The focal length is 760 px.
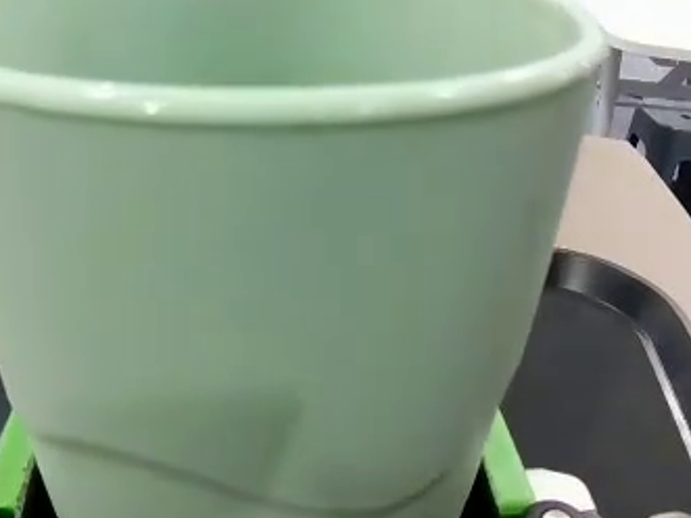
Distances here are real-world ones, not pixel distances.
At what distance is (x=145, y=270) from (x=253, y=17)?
67mm

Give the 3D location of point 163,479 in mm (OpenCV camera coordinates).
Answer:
(-19, 24, 76)

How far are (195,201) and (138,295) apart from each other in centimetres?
1.1

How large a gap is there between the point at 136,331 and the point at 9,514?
5.1 centimetres

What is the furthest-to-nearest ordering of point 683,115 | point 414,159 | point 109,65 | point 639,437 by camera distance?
point 683,115, point 639,437, point 109,65, point 414,159

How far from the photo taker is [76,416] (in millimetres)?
75

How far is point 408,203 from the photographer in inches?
2.36

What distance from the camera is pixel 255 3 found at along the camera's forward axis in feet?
0.373

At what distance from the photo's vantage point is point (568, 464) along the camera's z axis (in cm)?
23.9

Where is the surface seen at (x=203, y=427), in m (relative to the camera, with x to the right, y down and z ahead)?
(-0.013, 0.016, 0.071)

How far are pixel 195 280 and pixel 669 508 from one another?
21.4cm

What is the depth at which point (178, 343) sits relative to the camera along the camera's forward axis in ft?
0.212

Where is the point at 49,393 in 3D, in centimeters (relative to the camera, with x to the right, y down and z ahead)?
(-3.1, 1.5, 7.5)

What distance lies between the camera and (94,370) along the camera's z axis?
0.069 metres

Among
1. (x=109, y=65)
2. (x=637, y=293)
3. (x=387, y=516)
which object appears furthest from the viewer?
(x=637, y=293)

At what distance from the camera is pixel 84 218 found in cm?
5.8

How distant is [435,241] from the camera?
6.3cm

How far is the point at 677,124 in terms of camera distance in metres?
1.969

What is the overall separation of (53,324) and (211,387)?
0.016m

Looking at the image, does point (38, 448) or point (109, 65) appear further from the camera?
point (109, 65)

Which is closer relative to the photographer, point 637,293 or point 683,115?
point 637,293

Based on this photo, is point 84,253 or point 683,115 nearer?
point 84,253
